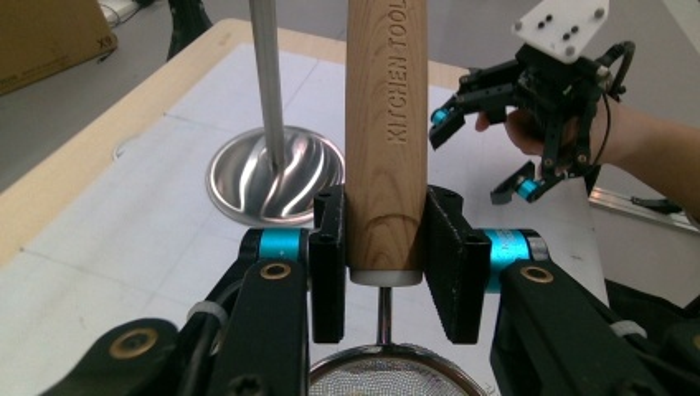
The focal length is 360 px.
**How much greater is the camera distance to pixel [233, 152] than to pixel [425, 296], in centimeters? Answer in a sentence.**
I'd say 8.7 cm.

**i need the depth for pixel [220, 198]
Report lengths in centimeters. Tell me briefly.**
Roughly 35.6 cm from the viewpoint.

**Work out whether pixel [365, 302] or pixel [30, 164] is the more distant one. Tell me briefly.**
Pixel [30, 164], by depth.

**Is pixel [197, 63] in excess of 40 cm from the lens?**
yep

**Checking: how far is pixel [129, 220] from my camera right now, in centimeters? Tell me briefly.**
Close to 33.5 cm.

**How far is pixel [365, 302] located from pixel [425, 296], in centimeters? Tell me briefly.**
About 5.3 cm.

